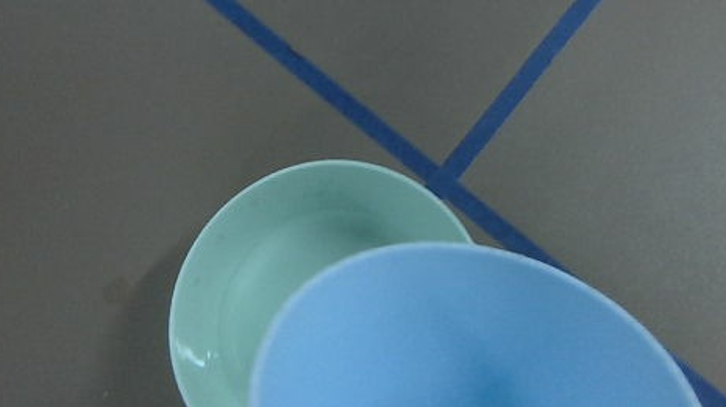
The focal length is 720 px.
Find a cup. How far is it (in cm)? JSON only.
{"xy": [442, 382], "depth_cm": 16.2}
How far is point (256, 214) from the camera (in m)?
0.294
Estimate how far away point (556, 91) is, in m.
0.348
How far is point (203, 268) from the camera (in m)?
0.281
